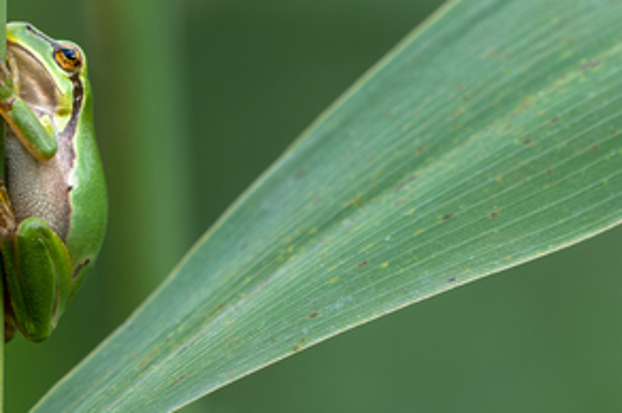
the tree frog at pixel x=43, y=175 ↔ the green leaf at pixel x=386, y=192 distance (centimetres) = 5.5
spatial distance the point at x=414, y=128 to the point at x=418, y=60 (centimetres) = 0.9
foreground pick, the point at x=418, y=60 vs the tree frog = point at x=418, y=60
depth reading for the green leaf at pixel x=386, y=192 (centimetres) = 14.3
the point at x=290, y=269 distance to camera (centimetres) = 14.2
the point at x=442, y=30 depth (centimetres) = 15.1
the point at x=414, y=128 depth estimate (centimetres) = 14.7
